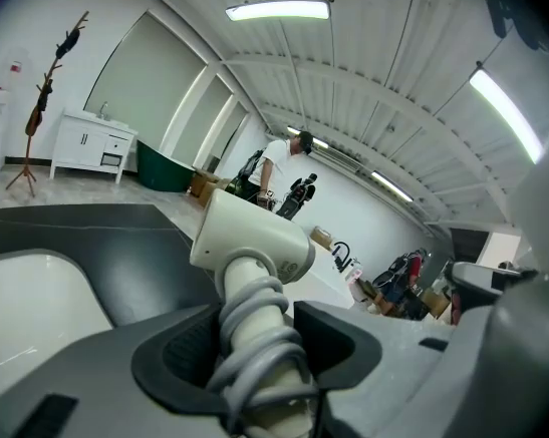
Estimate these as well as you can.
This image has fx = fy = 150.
Prompt: The spot at (x=381, y=244) closer than the spot at (x=311, y=281)?
1: Yes 2: No
Response: 2

Prompt: camera to the spot at (x=151, y=130) distance pls
1: 7.30 metres 2: 3.82 metres 3: 1.99 metres
Response: 3

Prompt: Find the distance between the spot at (x=318, y=298) and the camera.
1: 0.62 metres 2: 1.09 metres 3: 0.20 metres 4: 0.35 metres
Response: 2

Prompt: What is the depth separation between the spot at (x=173, y=166) and the spot at (x=195, y=186), the farther of the two?
1: 0.44 metres 2: 0.70 metres
Response: 2

Prompt: how far between the spot at (x=311, y=281) and the spot at (x=381, y=244)
1: 17.51 metres 2: 8.90 metres 3: 4.52 metres
Response: 3

Prompt: Using depth, how far is the spot at (x=377, y=239) from the spot at (x=318, y=298)?
1: 2.31 metres 2: 4.41 metres 3: 16.01 metres 4: 8.40 metres
Response: 2

Prompt: From the camera, how far is the spot at (x=377, y=239)?
1: 2.22 metres 2: 4.38 metres
Response: 2

